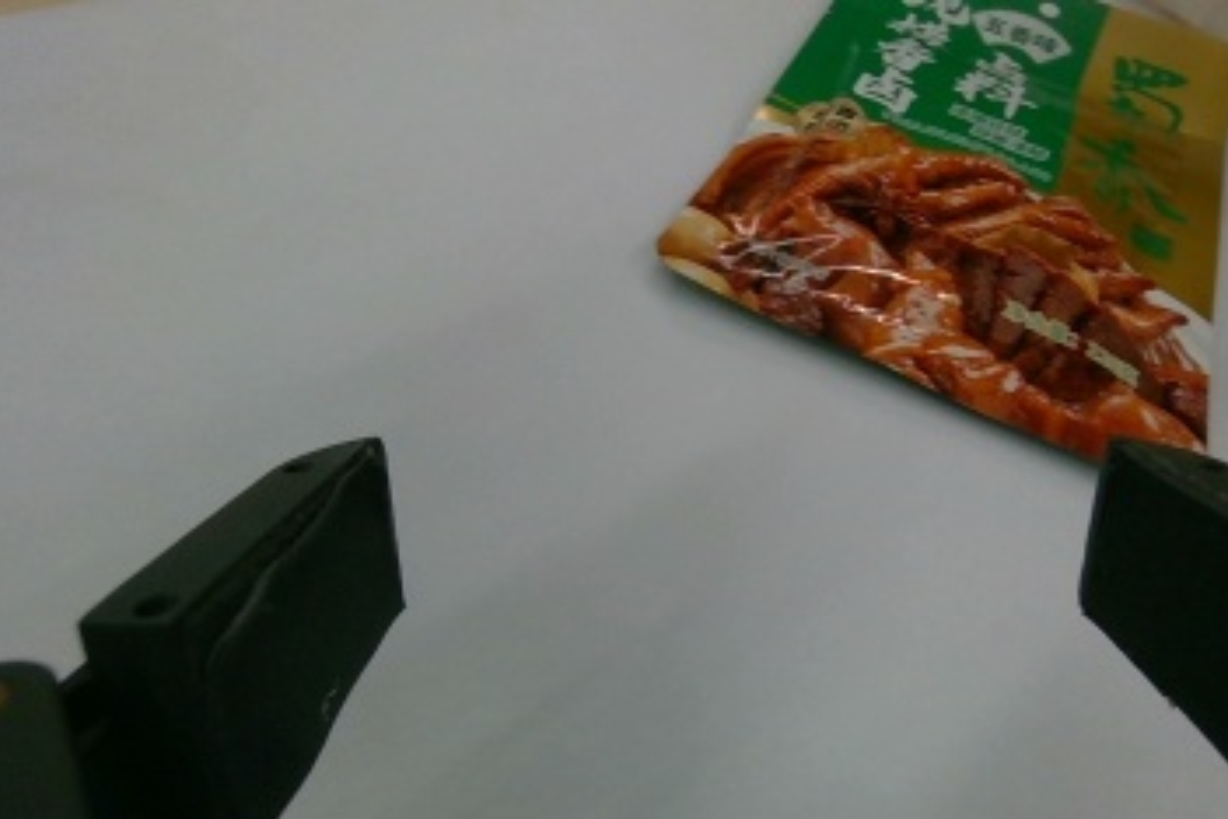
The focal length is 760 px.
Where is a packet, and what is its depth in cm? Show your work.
Location: (956, 211)
Edge pixels: (772, 92), (1212, 274)
Size in pixels = √((1212 - 772)² + (274 - 92)²) = 476 px
Actual size ≈ 15.9 cm
Distance from the camera = focal length · actual size / size in pixels = 760 · 15.9 / 476 = 25.4 cm
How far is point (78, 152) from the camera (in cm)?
22.6
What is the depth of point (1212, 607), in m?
0.075
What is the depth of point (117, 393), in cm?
18.7
